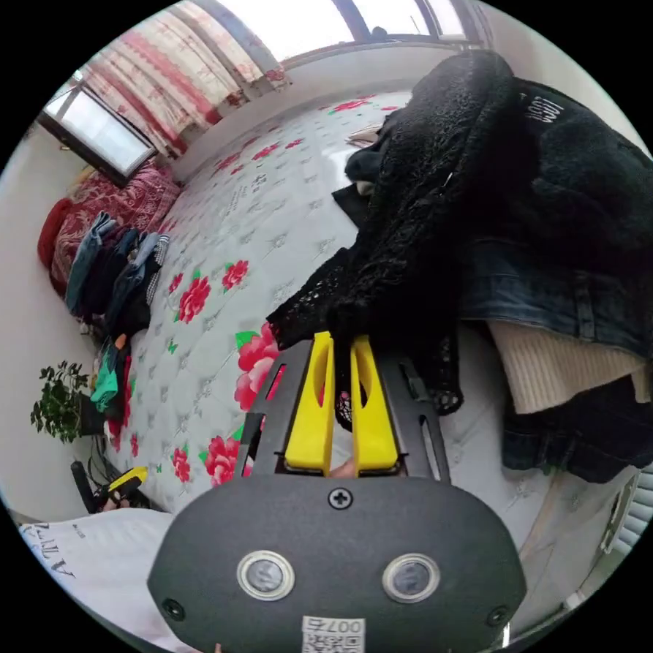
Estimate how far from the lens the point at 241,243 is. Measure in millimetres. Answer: About 460 mm.
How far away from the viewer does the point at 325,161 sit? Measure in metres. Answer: About 0.481 m.
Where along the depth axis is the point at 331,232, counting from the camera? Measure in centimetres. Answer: About 36.0 cm.
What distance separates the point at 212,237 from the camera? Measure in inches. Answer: About 21.4 in.
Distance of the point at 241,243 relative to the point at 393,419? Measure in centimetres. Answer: About 51.5 cm.
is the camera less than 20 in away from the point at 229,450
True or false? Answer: True.
